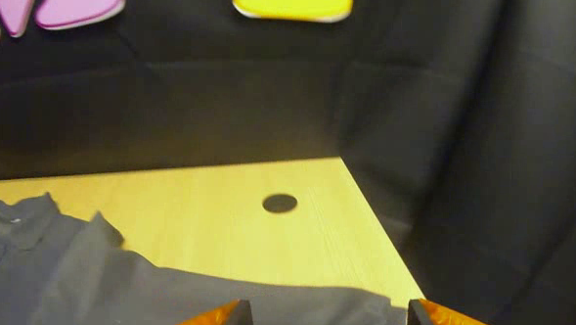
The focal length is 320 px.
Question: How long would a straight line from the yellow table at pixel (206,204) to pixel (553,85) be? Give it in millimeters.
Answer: roughly 551 millimeters

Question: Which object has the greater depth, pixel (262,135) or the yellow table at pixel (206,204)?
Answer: pixel (262,135)

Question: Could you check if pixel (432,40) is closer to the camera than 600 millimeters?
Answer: yes

